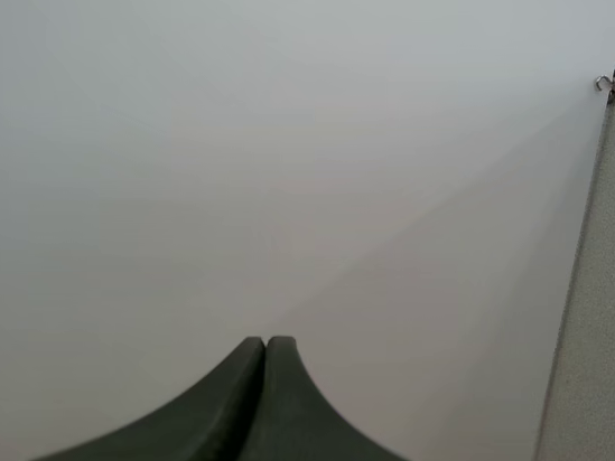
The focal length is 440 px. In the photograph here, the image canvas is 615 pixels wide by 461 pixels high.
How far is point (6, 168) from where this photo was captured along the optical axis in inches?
17.51

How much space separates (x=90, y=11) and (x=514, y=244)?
0.520 m

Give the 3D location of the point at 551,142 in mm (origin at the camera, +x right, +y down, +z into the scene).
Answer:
(279, -100, 487)

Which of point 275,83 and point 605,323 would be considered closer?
point 275,83

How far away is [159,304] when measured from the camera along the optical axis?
51.2cm

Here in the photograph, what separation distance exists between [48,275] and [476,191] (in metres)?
0.495

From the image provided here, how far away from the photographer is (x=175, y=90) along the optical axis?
43.4 cm

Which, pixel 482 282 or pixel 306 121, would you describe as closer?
pixel 306 121

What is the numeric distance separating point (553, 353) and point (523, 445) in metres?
0.165

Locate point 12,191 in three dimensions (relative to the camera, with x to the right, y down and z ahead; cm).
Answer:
(-30.5, -4.0, 45.3)

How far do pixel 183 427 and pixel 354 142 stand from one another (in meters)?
0.428

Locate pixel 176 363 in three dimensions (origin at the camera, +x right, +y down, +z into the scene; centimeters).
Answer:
(-16.3, 16.6, 54.1)

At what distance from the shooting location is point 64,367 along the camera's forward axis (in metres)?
0.530

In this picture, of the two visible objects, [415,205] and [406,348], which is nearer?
[415,205]

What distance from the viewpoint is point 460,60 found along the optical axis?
45.0cm

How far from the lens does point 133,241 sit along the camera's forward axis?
0.482m

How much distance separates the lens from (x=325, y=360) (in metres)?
0.558

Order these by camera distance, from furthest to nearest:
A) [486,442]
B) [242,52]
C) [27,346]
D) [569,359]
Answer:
[486,442] → [569,359] → [27,346] → [242,52]

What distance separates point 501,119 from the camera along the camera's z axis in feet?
1.553

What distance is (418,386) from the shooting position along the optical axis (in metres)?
0.584

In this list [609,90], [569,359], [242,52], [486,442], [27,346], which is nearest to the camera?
[242,52]

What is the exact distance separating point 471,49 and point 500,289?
291 mm

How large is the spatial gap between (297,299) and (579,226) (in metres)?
0.359
